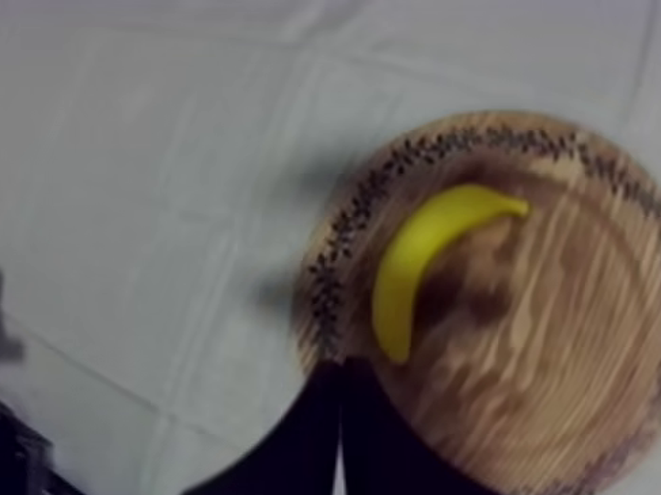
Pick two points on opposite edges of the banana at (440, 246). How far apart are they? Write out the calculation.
Actual span ≈ 12.8 cm
Endpoints: (373, 329), (489, 189)
Span in pixels = √((489 − 373)² + (329 − 189)²) = 182 px
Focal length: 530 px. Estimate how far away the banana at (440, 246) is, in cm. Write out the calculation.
Depth = focal length × actual span ÷ span in pixels = 530 × 12.8 ÷ 182 = 37.3 cm
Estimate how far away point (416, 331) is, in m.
0.385
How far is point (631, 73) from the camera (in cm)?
36.9
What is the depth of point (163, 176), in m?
0.440
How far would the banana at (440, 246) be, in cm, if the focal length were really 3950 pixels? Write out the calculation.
Depth = focal length × actual span ÷ span in pixels = 3950 × 12.8 ÷ 182 = 277.8 cm
